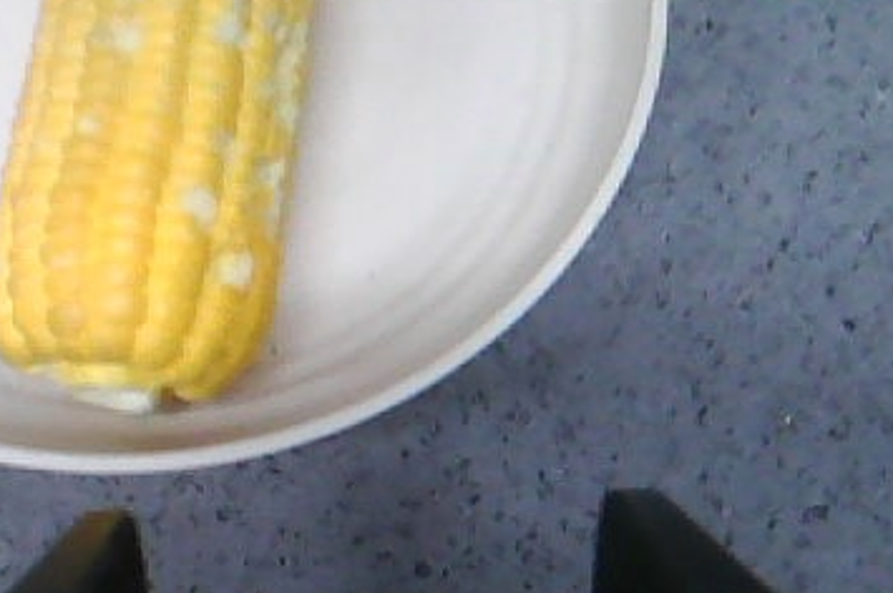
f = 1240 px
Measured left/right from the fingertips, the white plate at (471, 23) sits 0.9 in right.
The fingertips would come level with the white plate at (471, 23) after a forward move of 5.9 in.
